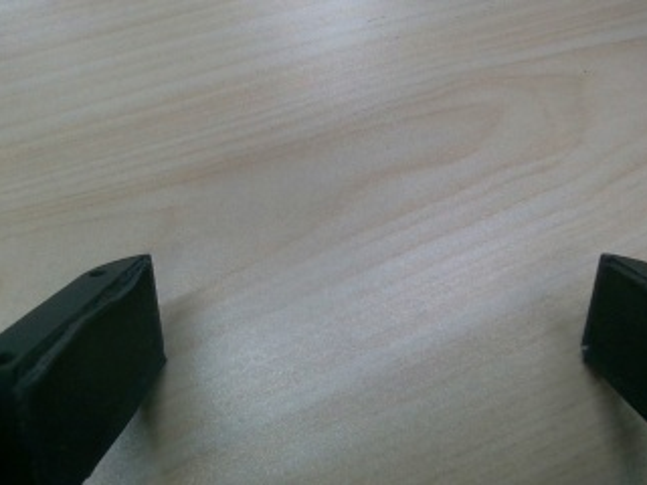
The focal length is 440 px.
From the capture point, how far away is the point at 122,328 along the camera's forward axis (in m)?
0.070

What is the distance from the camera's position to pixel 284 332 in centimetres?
10.0

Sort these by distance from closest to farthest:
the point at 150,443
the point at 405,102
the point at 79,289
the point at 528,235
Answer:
the point at 79,289, the point at 150,443, the point at 528,235, the point at 405,102

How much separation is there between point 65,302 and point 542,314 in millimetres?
97

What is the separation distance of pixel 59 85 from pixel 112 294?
100 mm

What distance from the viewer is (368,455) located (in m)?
0.088

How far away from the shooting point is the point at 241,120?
129 millimetres

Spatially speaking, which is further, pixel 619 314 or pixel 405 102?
pixel 405 102

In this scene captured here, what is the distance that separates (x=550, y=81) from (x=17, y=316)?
0.161 m

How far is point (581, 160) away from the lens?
121 millimetres

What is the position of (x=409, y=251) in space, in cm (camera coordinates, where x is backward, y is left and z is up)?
(-10.9, -2.1, -0.2)

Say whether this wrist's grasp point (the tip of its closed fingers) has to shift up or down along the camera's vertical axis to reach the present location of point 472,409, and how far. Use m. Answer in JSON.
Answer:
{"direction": "down", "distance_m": 0.028}

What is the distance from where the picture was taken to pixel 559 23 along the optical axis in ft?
0.484

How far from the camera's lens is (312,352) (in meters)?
0.098

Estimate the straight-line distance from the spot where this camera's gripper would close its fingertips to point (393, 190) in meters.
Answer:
0.023

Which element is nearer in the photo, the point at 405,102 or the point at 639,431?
the point at 639,431

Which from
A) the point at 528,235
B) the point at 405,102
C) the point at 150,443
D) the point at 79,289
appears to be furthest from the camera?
the point at 405,102

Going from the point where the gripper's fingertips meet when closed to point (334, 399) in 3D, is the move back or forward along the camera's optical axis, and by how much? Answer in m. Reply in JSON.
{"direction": "back", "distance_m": 0.020}

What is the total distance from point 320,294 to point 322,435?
3.1 cm

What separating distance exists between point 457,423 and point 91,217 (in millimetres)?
102

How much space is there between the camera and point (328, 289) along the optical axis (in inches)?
4.12

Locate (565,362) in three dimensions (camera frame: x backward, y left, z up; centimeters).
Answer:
(-9.6, -5.4, -2.7)

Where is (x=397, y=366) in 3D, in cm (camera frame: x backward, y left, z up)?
(-9.6, -1.6, -2.7)

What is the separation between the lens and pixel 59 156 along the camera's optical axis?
0.124 m

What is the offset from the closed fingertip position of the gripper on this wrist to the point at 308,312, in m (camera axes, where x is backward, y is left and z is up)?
(0.011, 0.014, -0.009)

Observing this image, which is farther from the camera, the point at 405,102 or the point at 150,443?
the point at 405,102

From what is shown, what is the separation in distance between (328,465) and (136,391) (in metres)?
0.040
